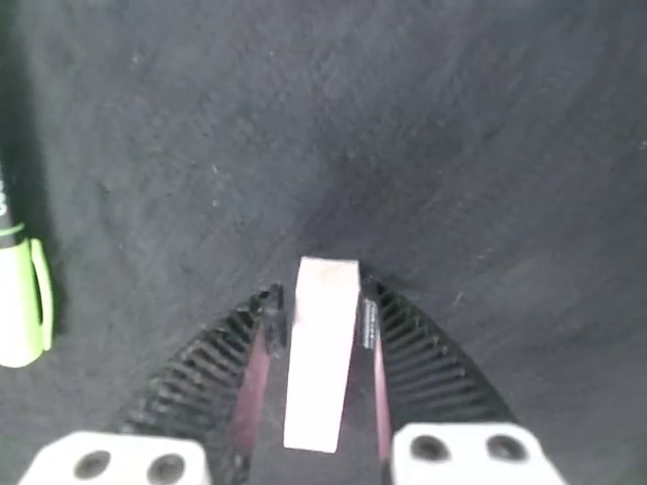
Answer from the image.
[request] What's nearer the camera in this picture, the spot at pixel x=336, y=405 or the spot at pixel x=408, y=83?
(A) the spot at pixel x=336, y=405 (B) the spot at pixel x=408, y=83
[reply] B
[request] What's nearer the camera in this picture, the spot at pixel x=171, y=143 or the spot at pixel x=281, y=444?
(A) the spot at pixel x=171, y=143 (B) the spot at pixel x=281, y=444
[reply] A
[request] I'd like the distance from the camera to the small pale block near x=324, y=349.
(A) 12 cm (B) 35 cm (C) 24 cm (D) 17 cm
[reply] A
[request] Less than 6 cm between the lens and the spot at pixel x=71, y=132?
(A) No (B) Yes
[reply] A
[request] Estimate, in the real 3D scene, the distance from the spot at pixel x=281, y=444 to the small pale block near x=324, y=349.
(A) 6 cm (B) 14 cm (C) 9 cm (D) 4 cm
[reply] A
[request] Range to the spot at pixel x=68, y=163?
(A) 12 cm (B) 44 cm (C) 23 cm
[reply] A
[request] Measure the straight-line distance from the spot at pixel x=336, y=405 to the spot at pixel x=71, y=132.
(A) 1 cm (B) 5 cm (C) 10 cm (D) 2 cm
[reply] C
